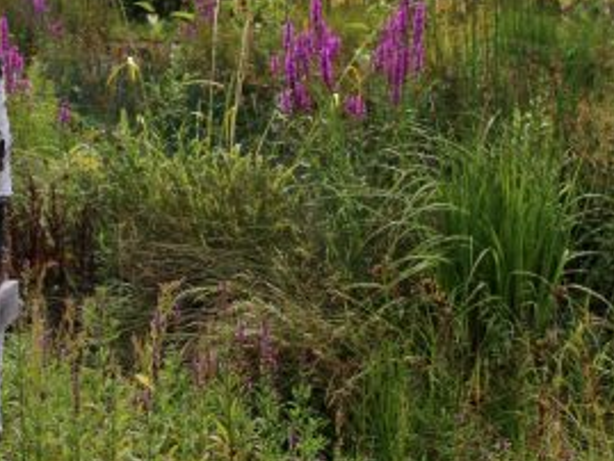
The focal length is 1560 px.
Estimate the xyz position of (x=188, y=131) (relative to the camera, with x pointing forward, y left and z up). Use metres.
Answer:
(6.91, 0.53, 0.44)

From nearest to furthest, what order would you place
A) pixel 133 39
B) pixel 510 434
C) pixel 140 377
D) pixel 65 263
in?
pixel 140 377 < pixel 510 434 < pixel 65 263 < pixel 133 39

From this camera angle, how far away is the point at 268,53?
766 cm

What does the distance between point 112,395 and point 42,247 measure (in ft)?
4.79

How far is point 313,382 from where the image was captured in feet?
14.4

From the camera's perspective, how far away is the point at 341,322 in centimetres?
466

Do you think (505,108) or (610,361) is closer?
(610,361)

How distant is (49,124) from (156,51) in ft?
4.82

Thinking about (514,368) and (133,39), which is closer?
(514,368)

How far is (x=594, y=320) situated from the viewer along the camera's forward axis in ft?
14.8

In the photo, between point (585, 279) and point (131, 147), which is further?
point (131, 147)

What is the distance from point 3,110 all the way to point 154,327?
81cm

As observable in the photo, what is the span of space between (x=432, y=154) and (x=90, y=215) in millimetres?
1225

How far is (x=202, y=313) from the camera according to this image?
16.2 ft

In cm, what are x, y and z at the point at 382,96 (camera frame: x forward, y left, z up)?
(580, -28, 50)

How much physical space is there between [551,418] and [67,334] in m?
1.46

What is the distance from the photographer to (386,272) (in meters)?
4.61

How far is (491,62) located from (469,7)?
42cm

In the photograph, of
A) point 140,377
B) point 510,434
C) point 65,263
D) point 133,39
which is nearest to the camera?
point 140,377

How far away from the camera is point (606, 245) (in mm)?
4999

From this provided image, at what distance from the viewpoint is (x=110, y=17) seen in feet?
33.1

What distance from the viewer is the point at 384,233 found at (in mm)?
4962

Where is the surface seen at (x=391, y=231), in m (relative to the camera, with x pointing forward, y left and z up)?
(4.94, -0.27, 0.00)
